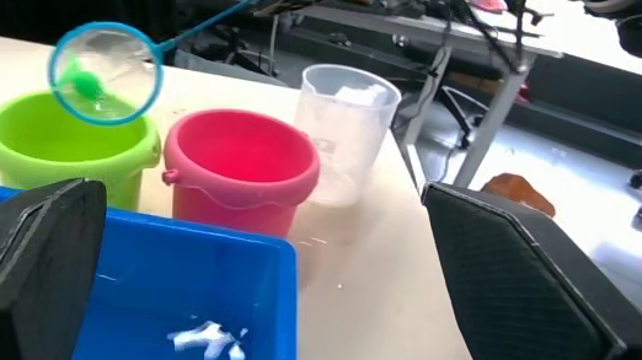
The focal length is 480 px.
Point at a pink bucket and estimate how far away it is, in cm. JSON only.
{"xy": [251, 170], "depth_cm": 39.8}
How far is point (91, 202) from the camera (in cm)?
9.2
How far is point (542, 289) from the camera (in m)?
0.065
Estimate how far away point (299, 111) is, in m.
0.412
